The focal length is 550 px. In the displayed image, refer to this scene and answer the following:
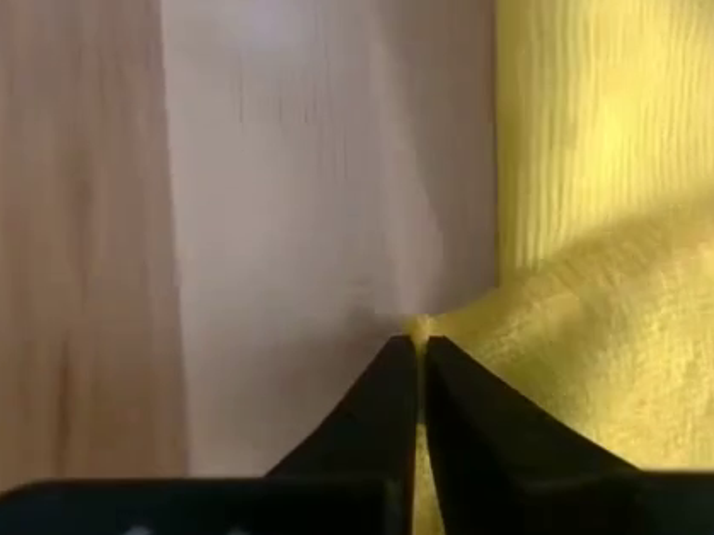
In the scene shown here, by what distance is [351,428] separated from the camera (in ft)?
0.23

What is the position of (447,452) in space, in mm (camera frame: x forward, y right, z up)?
(82, 14, -28)

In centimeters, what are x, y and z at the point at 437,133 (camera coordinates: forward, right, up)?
(11.3, 1.7, 2.7)

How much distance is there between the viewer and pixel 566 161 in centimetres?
11.0

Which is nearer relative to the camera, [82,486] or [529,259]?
[82,486]

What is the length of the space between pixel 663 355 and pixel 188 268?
9.6 cm

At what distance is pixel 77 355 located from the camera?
0.356ft

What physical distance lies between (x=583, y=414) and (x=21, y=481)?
0.357ft

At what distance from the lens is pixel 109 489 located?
0.04 meters

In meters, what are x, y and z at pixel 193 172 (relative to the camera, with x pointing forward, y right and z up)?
(0.112, -0.033, 0.019)

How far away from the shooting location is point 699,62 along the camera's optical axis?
11.5cm

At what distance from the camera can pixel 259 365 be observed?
4.29 inches

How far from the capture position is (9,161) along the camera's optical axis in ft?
0.37

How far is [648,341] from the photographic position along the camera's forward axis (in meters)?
0.11

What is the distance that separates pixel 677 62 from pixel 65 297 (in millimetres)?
135

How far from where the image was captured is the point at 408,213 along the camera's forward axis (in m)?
0.11

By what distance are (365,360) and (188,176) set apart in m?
0.05

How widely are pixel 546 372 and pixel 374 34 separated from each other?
7.7cm

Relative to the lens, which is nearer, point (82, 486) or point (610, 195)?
point (82, 486)

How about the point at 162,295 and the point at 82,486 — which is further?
the point at 162,295
